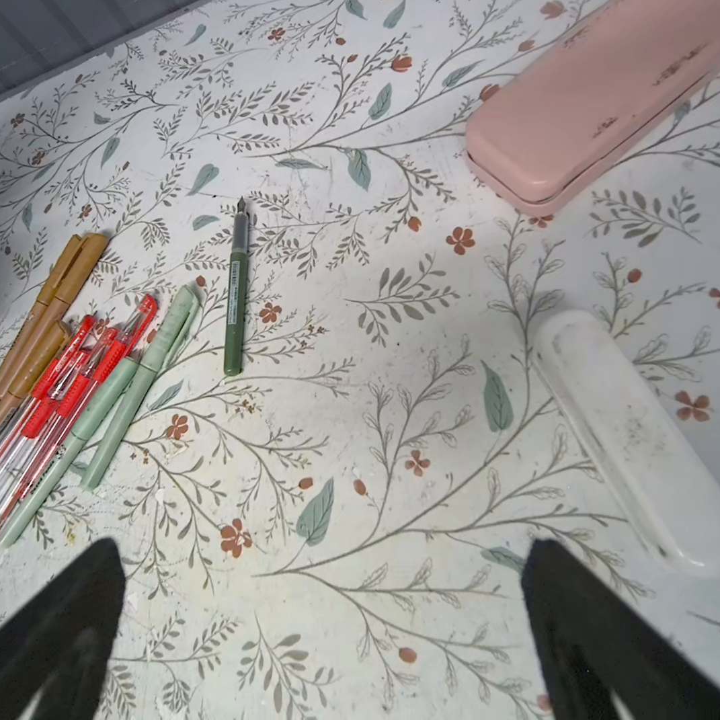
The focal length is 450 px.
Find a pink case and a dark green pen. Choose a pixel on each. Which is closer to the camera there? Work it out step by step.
Pink case: at (649, 49), depth ≈ 24.5 cm
Dark green pen: at (236, 295), depth ≈ 30.3 cm
Depths: 24.5 < 30.3
Closer to the camera: pink case
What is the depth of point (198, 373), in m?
0.30
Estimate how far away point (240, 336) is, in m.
0.29
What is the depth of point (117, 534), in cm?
27.8
